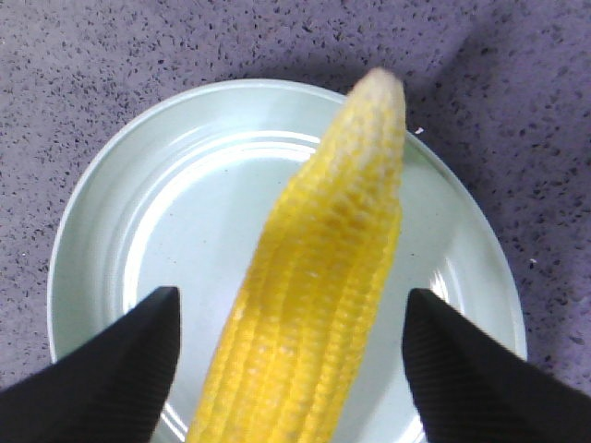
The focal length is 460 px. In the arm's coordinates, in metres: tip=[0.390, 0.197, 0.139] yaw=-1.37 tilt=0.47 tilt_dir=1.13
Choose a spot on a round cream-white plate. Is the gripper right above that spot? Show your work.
Round cream-white plate: at (169, 207)
Spot straight below the gripper: (318, 300)
Error right in the picture ≈ -0.084 m
Error up in the picture ≈ 0.020 m
Picture right, in the arm's axes = (cos(yaw), sin(yaw)) = (cos(-1.37), sin(-1.37)) = (0.199, -0.980)
Picture up, in the arm's axes = (-sin(yaw), cos(yaw)) = (0.980, 0.199)
Move = error right × picture right + error up × picture up = -0.084 × (0.199, -0.980) + 0.020 × (0.980, 0.199) = (0.003, 0.086) m
New position = tip + move = (0.390, 0.197) + (0.003, 0.086) = (0.393, 0.283) m
Length of the move = √(0.003² + 0.086²) = 0.086 m
Lined up (within 0.02 m)? 0.086 ≥ 0.02, so no
